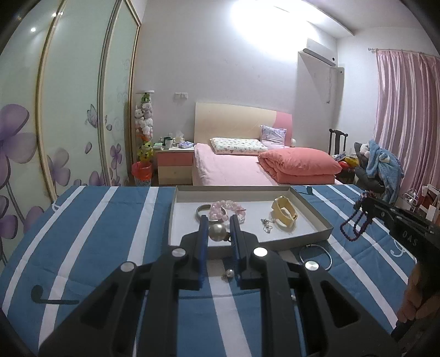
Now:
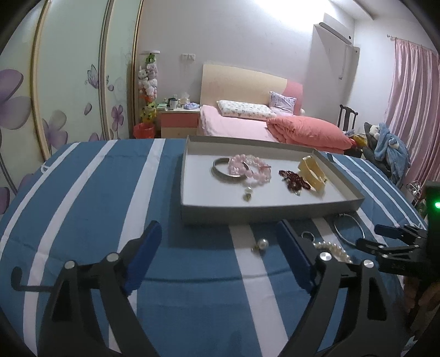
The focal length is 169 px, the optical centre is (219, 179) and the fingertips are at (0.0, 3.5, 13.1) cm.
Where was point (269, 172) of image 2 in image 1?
[243, 215]
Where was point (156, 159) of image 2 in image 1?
[151, 206]
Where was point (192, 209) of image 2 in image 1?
[176, 248]
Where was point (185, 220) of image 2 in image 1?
[171, 256]
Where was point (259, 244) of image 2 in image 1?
[227, 273]
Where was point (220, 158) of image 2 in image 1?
[203, 205]
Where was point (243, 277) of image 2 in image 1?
[213, 296]
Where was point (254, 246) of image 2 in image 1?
[223, 275]
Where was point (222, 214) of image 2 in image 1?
[200, 252]
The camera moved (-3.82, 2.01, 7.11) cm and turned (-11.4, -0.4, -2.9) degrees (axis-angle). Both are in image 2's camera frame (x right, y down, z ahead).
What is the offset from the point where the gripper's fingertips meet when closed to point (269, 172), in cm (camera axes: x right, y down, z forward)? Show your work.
Match in image 1: (243, 215)
Lens distortion: small
With the camera's turn undone = (243, 215) rotated by (11.4, 0.4, 2.9) degrees = (243, 182)
Parallax in x = 243 − 269 = -26 px
Pixels from centre = 243 − 219 = 24 px
Depth = (focal length × move right − pixels from centre × move ahead) ÷ parallax = (169 × (-3.82) − 24 × 7.11) ÷ (-26) = (-645.58 − 170.64) ÷ (-26) = -816.22 ÷ (-26) = 31.4 cm
Right of the camera ≈ 9.5 cm
Down from the camera ≈ -1.2 cm
Offset = (right, down, depth) − fingertips = (9.5, -1.2, 31.4) − (0.0, 3.5, 13.1) = (9.5, -4.7, 18.3) cm
Between the fingers? no
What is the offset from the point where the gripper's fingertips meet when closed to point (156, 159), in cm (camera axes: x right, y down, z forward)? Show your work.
Match in image 1: (151, 206)
Lens distortion: too large to triangulate
Depth by eye ≈ 31.1 cm
Right of the camera ≈ -12.2 cm
Down from the camera ≈ -3.8 cm
Offset = (right, down, depth) − fingertips = (-12.2, -3.8, 31.1) − (0.0, 3.5, 13.1) = (-12.2, -7.3, 18.0) cm
Between the fingers? no
